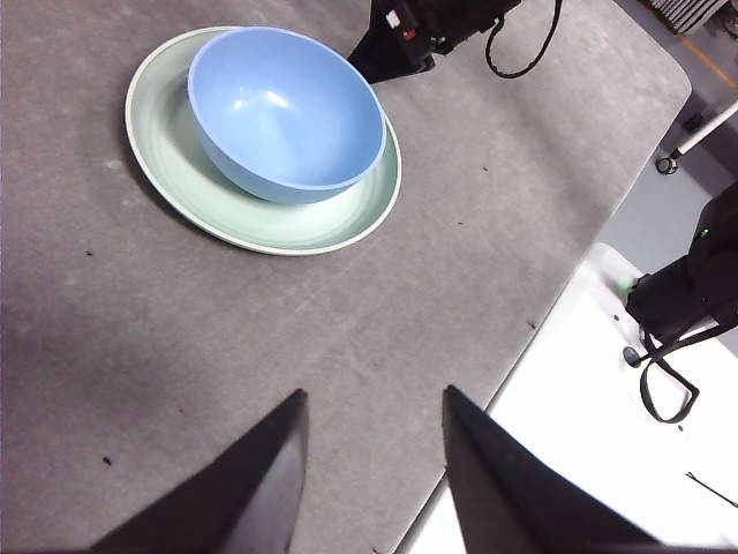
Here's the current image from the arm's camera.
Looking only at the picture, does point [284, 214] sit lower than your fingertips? No.
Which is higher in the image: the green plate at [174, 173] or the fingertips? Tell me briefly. The green plate at [174, 173] is higher in the image.
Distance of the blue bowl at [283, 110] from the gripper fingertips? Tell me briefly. 0.350 m in a straight line.
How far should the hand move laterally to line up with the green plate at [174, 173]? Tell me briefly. About 0.138 m left, I think.
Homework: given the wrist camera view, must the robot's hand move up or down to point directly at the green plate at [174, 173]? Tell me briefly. Go up to aim at the green plate at [174, 173].
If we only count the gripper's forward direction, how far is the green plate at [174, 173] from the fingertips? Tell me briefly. Around 0.251 m to go.
